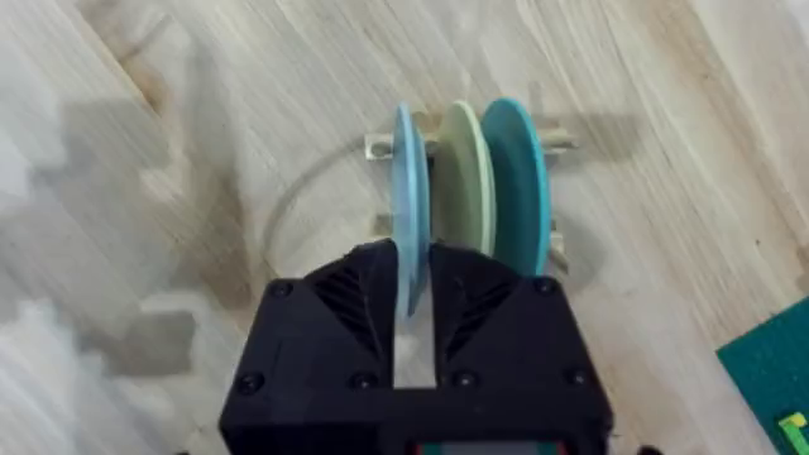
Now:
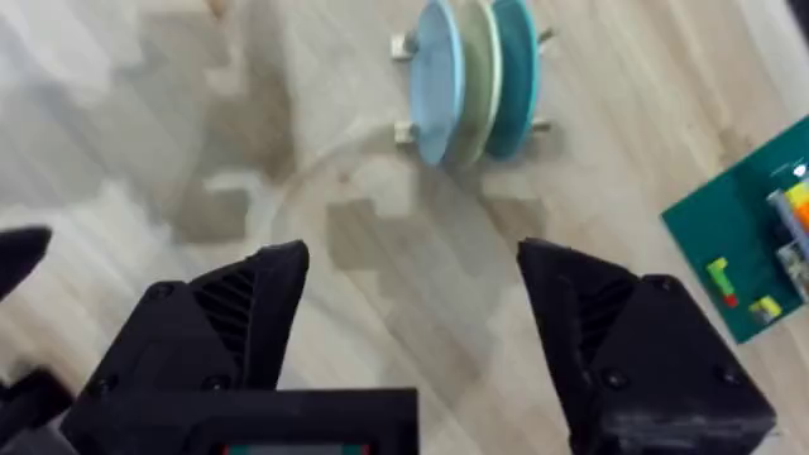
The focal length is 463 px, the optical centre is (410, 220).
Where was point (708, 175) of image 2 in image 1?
[782, 302]
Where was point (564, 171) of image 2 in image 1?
[589, 295]
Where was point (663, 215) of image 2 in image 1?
[718, 352]
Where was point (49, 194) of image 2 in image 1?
out of view
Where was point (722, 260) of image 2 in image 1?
[799, 417]
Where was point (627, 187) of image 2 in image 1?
[673, 316]
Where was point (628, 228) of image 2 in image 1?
[674, 366]
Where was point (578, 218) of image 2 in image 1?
[607, 353]
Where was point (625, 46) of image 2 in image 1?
[671, 140]
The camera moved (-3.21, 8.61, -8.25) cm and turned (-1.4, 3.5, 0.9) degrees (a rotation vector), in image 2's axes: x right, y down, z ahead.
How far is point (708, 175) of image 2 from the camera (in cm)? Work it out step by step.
Same point in image 1: (782, 302)
Lens distortion: small
With the camera's turn undone = (782, 302) rotated by (1.4, -3.5, -0.9) degrees = (737, 282)
Parallax in y = 282 - 175 = 107 px
Pixels from centre = 282 - 220 = 62 px
Depth = (focal length · move down - pixels from centre · move ahead) / parallax = (463 · 8.61 - 62 · (-8.25)) / 107 = (3986.43 - (-511.5)) / 107 = 4497.93 / 107 = 42.0 cm
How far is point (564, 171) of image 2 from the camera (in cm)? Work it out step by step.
Same point in image 1: (589, 295)
Lens distortion: small
With the camera's turn undone = (589, 295) rotated by (1.4, -3.5, -0.9) degrees = (558, 279)
Parallax in y = 279 - 171 = 108 px
Pixels from centre = 279 - 220 = 59 px
Depth = (focal length · move down - pixels from centre · move ahead) / parallax = (463 · 8.61 - 59 · (-8.25)) / 108 = (3986.43 - (-486.75)) / 108 = 4473.18 / 108 = 41.4 cm
